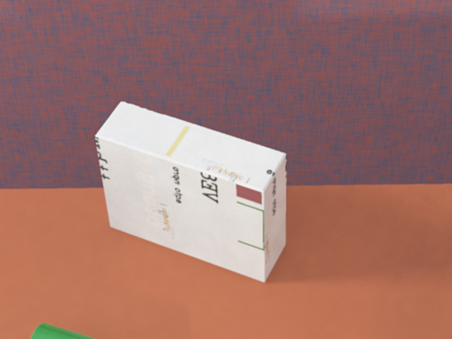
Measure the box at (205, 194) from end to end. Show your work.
True span: about 9.5 cm
Opposite edges: (99, 159), (286, 221)
Apparent span = sqrt((286 - 99)^2 + (221 - 159)^2) = 197 px
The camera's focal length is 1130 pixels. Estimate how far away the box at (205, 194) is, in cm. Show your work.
Distance from the camera = focal length * true span / apparent span = 1130 * 9.5 / 197 = 54.5 cm
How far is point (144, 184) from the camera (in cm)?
53.7
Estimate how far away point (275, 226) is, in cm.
53.7
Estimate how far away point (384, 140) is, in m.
0.936
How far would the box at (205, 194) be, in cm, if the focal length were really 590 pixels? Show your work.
Distance from the camera = focal length * true span / apparent span = 590 * 9.5 / 197 = 28.5 cm
